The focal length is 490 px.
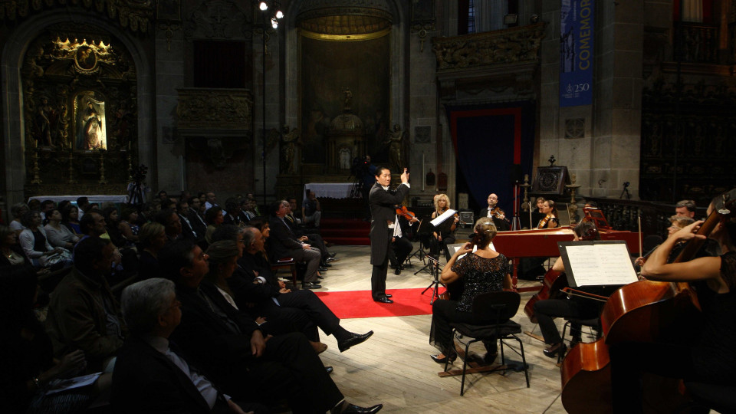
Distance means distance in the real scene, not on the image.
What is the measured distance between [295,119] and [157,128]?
3642 millimetres

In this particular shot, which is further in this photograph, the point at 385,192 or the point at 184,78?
the point at 184,78

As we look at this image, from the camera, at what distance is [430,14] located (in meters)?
12.8

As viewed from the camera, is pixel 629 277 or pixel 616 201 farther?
pixel 616 201

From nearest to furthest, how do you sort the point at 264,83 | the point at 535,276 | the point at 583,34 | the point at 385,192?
the point at 385,192
the point at 535,276
the point at 583,34
the point at 264,83

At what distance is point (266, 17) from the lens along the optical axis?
513 inches

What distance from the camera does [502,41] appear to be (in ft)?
38.3

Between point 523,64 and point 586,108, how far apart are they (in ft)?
5.95

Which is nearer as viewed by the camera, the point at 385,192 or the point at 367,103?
the point at 385,192

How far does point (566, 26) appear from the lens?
1089 cm

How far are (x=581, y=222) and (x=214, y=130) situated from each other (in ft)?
33.0

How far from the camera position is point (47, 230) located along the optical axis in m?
6.30

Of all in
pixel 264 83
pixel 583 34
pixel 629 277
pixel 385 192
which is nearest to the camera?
pixel 629 277

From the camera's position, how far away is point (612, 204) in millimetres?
9094

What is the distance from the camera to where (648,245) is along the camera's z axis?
5414mm

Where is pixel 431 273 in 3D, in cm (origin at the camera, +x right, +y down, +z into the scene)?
(102, 107, 790)

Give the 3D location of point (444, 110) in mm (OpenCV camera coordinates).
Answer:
(2016, -2542, 12922)

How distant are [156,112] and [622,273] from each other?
40.6ft

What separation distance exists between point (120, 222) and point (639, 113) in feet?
32.8

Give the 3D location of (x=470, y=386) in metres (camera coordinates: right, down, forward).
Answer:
(0.79, 1.39, 3.77)

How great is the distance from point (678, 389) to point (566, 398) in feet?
2.15

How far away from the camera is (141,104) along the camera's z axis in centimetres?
1300

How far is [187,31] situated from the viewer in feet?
42.8
